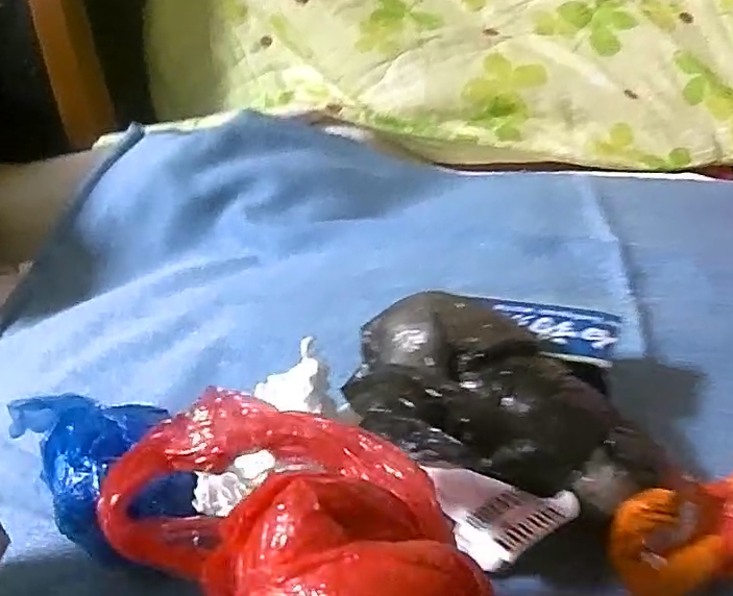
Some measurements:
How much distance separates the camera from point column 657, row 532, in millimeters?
In camera coordinates, point column 657, row 532 has a depth of 172 mm.
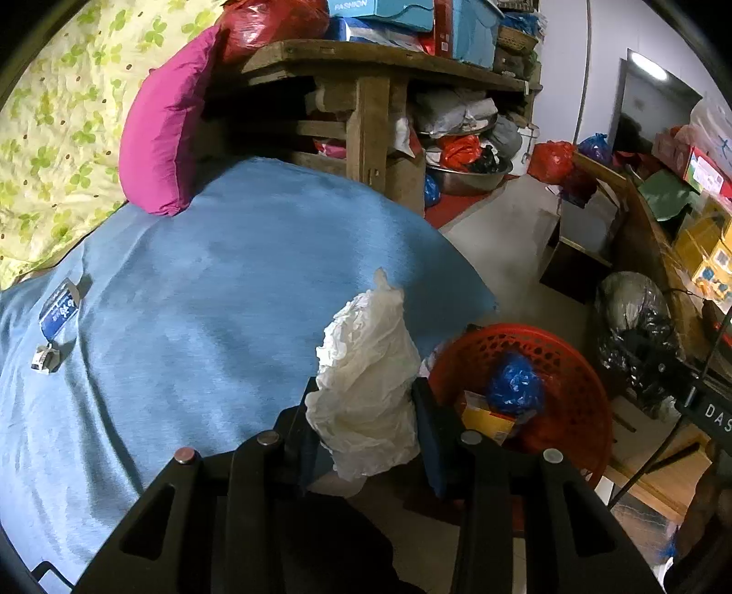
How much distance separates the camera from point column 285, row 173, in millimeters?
In camera coordinates, point column 285, row 173 has a depth of 452 mm.
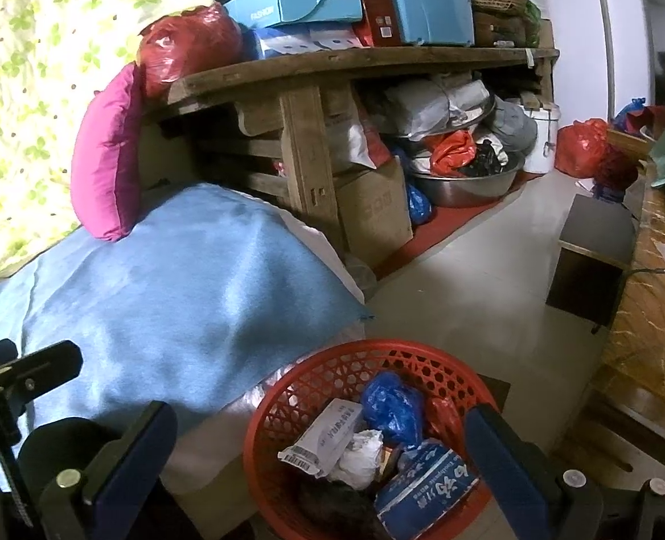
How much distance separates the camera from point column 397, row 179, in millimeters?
In camera coordinates, point column 397, row 179 has a depth of 1057 mm.
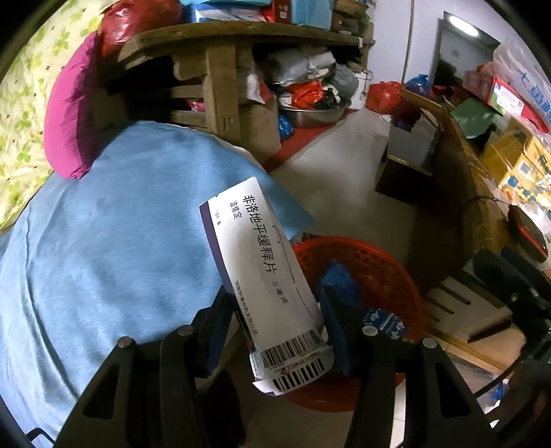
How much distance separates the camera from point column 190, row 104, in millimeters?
In camera coordinates, point column 190, row 104 has a depth of 666 mm.
